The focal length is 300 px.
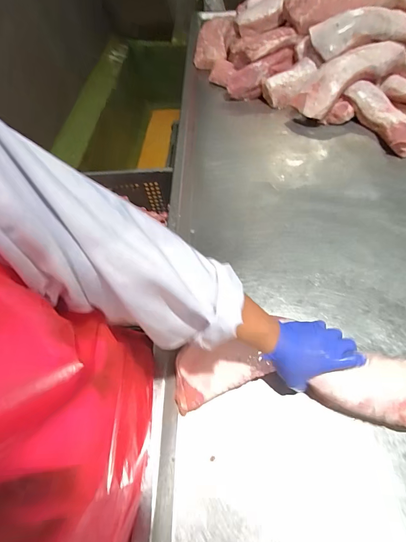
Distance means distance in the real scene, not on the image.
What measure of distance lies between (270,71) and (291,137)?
309 mm

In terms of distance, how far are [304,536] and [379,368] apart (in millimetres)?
257

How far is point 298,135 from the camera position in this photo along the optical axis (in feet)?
2.96

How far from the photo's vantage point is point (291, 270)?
0.64 m

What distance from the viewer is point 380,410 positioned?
0.43 m

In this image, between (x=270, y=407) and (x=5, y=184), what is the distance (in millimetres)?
487

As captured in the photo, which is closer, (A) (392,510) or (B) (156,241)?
(B) (156,241)

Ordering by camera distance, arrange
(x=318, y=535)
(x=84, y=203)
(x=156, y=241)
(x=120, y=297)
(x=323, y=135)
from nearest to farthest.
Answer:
1. (x=84, y=203)
2. (x=120, y=297)
3. (x=156, y=241)
4. (x=318, y=535)
5. (x=323, y=135)

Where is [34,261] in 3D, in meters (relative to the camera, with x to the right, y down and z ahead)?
(-0.123, -0.007, 0.231)

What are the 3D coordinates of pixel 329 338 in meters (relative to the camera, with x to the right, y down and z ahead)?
(0.207, 0.108, 0.475)

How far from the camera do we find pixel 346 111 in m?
0.90

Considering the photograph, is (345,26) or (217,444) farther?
(345,26)

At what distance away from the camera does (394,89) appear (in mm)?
975

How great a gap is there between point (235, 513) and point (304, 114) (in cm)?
100.7

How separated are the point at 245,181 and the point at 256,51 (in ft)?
1.70

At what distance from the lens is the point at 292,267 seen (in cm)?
64.2

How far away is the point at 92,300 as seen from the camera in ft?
0.98

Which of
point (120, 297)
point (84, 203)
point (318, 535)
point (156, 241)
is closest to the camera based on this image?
point (84, 203)

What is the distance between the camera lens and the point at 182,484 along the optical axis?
0.46 metres

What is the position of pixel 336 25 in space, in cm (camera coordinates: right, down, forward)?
(44.5, -81.7, 92.5)

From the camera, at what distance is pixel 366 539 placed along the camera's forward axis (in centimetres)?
40.2

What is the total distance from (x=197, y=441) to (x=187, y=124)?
925 mm
